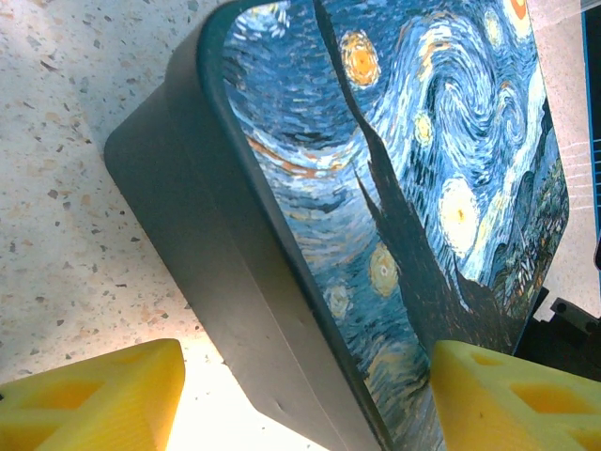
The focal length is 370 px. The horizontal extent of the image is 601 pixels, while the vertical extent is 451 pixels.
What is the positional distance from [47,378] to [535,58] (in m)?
0.210

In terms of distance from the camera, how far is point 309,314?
0.233 ft

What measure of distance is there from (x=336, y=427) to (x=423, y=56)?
0.100 meters

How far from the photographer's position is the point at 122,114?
0.119 meters

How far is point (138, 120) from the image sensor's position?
0.277ft

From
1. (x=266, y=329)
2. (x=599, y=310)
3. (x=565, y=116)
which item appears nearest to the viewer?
(x=266, y=329)

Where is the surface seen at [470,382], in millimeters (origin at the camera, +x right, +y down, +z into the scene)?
(34, 32, 72)

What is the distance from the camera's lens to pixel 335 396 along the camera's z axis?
82mm

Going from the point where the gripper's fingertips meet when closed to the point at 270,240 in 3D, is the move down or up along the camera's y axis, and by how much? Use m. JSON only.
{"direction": "up", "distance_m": 0.032}

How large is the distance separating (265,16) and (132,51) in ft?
0.260

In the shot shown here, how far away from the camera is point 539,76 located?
0.547 feet

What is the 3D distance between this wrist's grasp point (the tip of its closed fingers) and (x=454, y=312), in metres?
0.045

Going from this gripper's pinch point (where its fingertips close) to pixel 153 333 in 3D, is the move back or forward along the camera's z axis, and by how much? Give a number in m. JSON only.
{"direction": "forward", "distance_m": 0.028}

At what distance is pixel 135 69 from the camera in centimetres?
12.3

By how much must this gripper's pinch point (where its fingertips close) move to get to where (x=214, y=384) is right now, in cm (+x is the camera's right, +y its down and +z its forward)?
(-3.3, 2.5, 4.1)

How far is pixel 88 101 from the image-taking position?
113mm

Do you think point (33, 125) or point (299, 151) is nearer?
point (299, 151)

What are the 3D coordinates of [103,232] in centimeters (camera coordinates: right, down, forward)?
(-6.1, 0.2, 11.3)

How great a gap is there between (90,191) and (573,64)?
0.655m

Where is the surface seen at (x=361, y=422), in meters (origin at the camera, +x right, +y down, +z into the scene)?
(0.013, 0.044, 0.080)

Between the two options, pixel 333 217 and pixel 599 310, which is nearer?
pixel 333 217

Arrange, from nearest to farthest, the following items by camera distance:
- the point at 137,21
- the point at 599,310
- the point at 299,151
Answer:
the point at 299,151 < the point at 137,21 < the point at 599,310

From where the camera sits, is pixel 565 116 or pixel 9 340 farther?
pixel 565 116

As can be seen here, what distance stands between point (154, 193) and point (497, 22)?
0.448ft

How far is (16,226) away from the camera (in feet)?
0.326

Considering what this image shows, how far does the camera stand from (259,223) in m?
0.066
